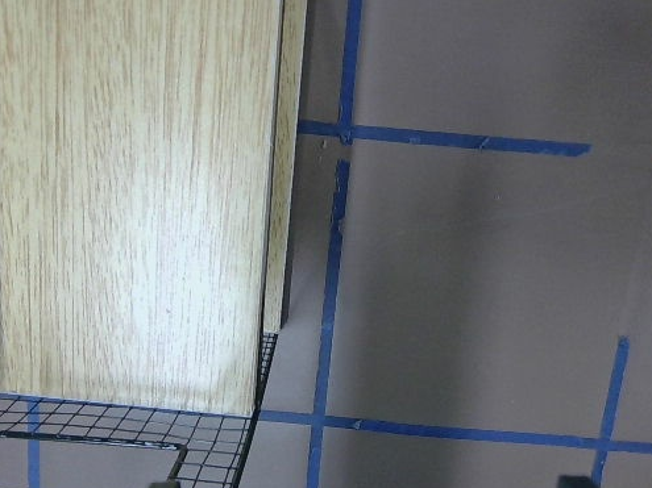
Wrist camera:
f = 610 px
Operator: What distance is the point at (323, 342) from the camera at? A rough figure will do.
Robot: 0.50m.
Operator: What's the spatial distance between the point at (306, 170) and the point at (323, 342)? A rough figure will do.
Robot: 0.14m.
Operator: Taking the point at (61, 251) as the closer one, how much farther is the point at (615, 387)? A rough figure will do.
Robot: 0.17m.
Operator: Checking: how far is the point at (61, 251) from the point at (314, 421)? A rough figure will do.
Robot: 0.27m.
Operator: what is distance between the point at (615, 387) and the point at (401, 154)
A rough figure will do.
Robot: 0.26m.
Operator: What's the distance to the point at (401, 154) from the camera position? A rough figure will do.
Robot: 0.47m.
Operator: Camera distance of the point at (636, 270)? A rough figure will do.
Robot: 0.48m.
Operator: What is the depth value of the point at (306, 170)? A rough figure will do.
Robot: 0.47m.
